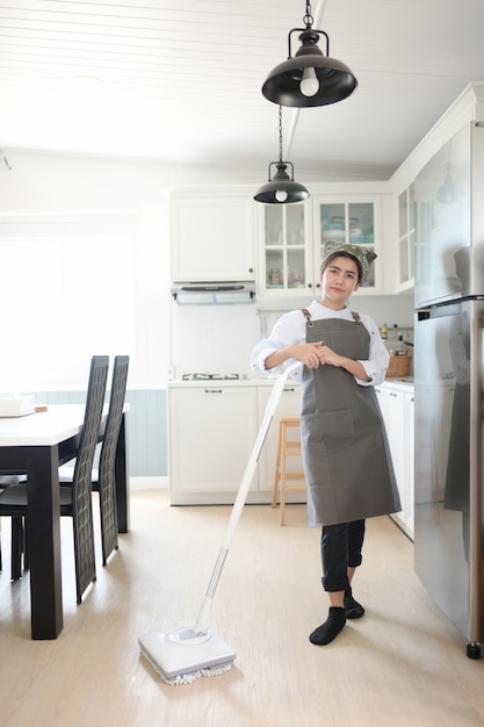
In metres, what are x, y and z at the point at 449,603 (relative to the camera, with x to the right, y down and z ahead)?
(0.74, 0.85, 2.28)

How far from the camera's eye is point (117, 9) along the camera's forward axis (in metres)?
2.80

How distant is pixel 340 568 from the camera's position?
2.31 m

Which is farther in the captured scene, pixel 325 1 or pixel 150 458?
pixel 150 458

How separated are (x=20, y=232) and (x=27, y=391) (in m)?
1.28

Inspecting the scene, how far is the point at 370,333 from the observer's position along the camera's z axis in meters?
2.46

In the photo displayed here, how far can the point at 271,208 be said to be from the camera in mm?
4664

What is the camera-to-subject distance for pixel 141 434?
5105 mm

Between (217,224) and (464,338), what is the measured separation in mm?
2814

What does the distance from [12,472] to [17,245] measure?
3.23m

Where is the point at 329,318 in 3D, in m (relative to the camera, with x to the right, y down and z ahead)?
(0.33, -0.17, 2.39)

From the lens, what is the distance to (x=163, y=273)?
5141mm

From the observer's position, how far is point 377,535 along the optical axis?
12.0ft

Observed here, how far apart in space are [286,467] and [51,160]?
301 cm

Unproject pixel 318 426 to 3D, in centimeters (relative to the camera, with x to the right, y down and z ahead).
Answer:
(28, 23, 230)

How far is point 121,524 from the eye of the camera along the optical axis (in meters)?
3.81

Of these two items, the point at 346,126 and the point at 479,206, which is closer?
the point at 479,206

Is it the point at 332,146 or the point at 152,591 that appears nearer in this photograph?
the point at 152,591

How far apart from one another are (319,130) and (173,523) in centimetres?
269

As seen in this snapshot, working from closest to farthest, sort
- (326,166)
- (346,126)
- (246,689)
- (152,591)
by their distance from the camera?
(246,689)
(152,591)
(346,126)
(326,166)

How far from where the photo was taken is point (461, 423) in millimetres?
2156

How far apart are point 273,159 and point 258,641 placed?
3.69 meters

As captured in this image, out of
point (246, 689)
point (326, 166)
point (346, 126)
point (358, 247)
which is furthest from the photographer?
point (326, 166)
